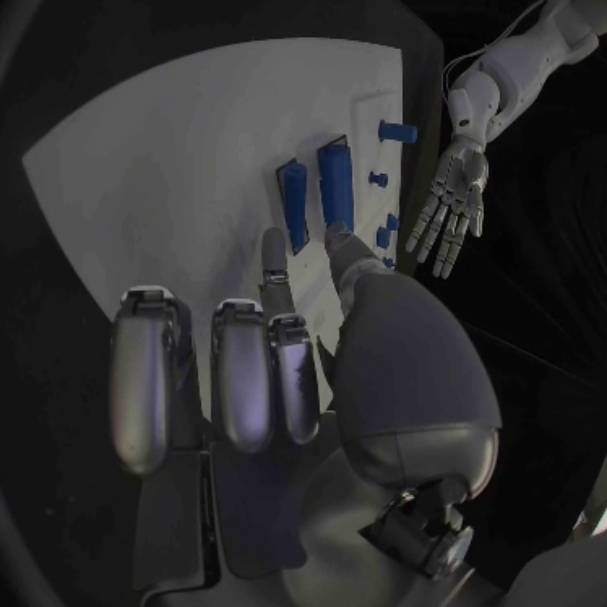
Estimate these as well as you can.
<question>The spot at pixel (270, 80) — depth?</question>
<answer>It's roughly 11.4 centimeters from the lens.</answer>
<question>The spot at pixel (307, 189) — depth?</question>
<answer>It's roughly 15.3 centimeters from the lens.</answer>
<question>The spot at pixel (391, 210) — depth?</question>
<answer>It's roughly 32.1 centimeters from the lens.</answer>
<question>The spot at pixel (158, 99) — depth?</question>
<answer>It's roughly 7.5 centimeters from the lens.</answer>
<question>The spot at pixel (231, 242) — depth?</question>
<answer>It's roughly 13.5 centimeters from the lens.</answer>
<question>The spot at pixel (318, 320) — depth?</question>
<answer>It's roughly 22.6 centimeters from the lens.</answer>
